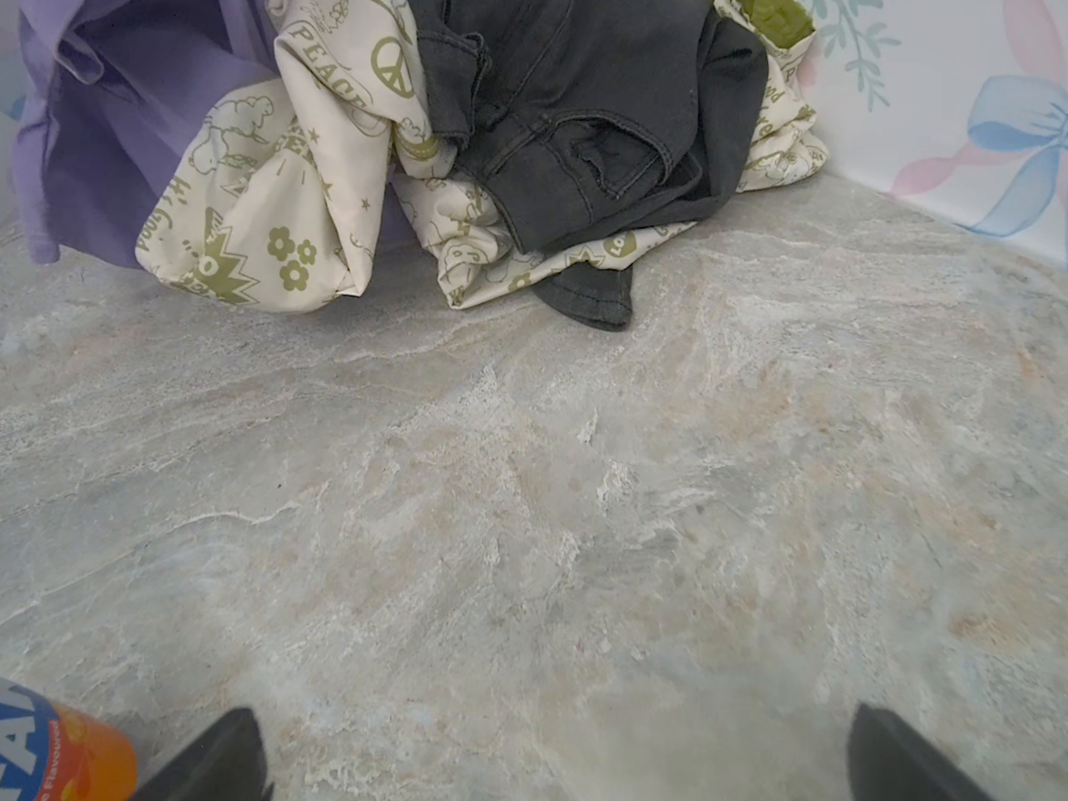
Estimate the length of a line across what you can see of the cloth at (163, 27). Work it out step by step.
True span ~ 12.7 cm
Endpoints: (22, 56), (263, 7)
Apparent span = sqrt((263 - 22)**2 + (56 - 7)**2) = 246 px
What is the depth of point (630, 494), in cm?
34.8
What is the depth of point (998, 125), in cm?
45.1
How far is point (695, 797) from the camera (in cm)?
26.1
